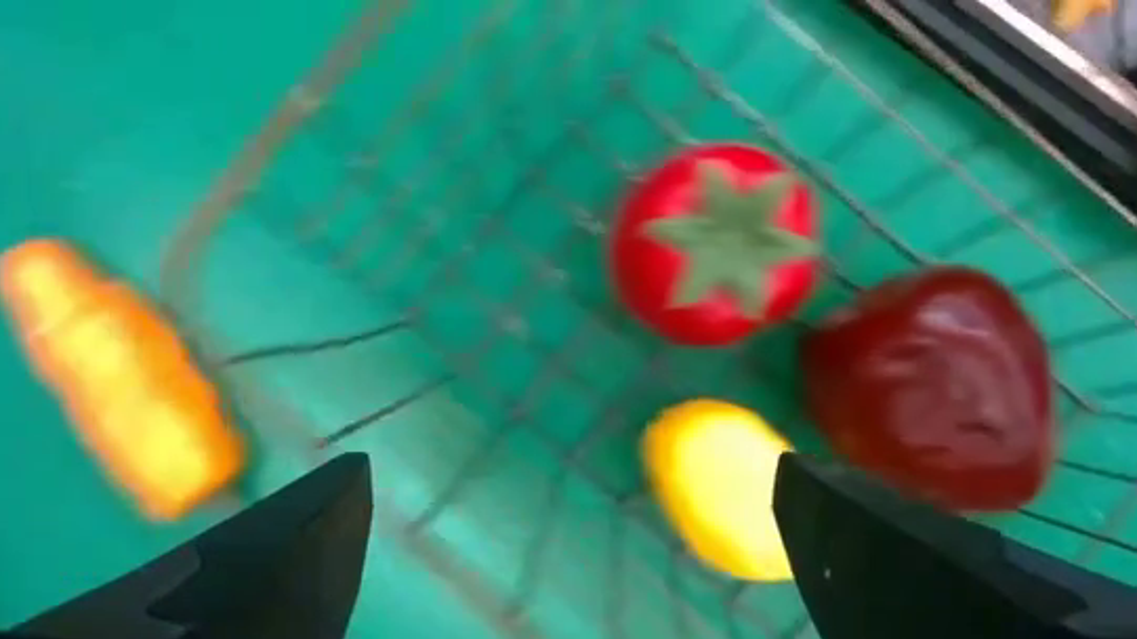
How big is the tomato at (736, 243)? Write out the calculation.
Real span ≈ 6.5 cm
Endpoints: (609, 250), (817, 239)
Span in the image = √((817 - 609)² + (250 - 239)²) = 208 px
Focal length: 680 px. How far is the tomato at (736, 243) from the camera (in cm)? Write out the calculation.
Depth = focal length × real span / span in the image = 680 × 6.5 / 208 = 21.2 cm
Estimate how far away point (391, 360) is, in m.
0.272
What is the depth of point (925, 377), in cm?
20.7
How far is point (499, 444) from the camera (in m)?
0.271
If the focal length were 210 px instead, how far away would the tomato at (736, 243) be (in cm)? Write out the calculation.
Depth = focal length × real span / span in the image = 210 × 6.5 / 208 = 6.6 cm
